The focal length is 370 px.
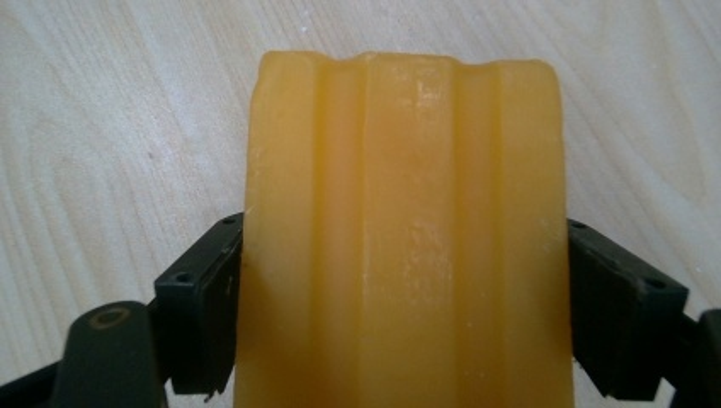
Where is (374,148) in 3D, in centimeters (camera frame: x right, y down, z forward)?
(0.3, -1.1, 7.6)

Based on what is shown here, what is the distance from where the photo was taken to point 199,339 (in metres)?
0.065

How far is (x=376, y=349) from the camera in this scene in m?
0.071

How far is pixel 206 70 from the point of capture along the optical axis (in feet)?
0.369

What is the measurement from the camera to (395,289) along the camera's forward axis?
72mm

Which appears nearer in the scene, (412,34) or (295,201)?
(295,201)

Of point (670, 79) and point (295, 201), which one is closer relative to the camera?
point (295, 201)

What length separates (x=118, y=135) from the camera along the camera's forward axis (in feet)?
0.360

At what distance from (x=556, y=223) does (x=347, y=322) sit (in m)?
0.048

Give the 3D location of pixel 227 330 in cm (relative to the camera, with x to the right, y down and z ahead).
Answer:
(-2.6, 2.5, 7.2)

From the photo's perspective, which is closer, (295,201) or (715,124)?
(295,201)

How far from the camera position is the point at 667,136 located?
0.374 feet

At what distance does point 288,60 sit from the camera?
0.263 feet

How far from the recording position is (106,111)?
0.110 meters

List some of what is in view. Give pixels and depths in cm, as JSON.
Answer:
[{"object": "orange soap bar", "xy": [400, 230], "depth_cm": 7.4}]

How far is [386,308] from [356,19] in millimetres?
90

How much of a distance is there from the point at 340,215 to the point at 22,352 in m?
0.102

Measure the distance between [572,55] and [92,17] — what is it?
15.0 cm
